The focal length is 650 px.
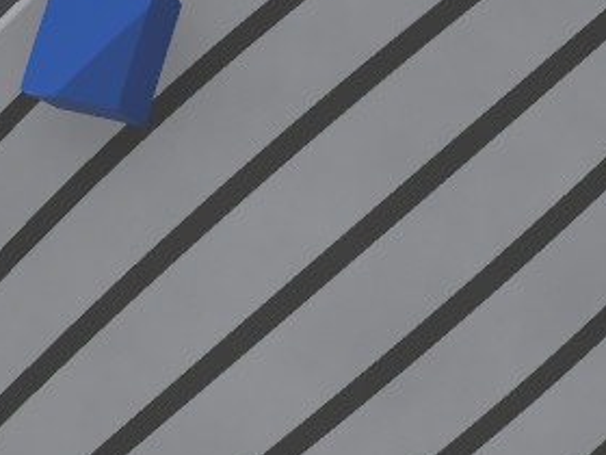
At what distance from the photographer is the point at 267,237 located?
21.3 cm

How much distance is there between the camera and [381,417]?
0.209 m

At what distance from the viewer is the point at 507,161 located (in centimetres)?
21.1

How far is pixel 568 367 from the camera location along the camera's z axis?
0.680ft

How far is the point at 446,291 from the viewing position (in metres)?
0.210

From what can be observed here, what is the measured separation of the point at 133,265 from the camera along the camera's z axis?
0.214 metres

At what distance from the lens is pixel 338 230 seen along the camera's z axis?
0.212 metres

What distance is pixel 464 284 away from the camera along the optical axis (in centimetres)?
21.0
